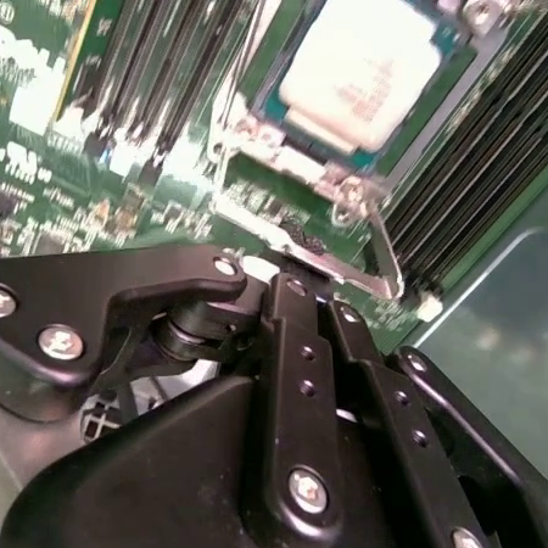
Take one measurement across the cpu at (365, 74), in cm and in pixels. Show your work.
Actual span ≈ 4.8 cm
Opposite edges: (296, 24), (413, 109)
Span in pixels = sqrt((413 - 296)^2 + (109 - 24)^2) = 145 px
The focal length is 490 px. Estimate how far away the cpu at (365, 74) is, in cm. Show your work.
Depth = focal length * actual span / span in pixels = 490 * 4.8 / 145 = 16.2 cm
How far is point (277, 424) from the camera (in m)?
0.070
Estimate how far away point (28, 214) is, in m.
0.197
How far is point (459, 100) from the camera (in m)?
0.170
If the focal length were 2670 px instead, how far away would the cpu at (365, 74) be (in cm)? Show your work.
Depth = focal length * actual span / span in pixels = 2670 * 4.8 / 145 = 88.4 cm
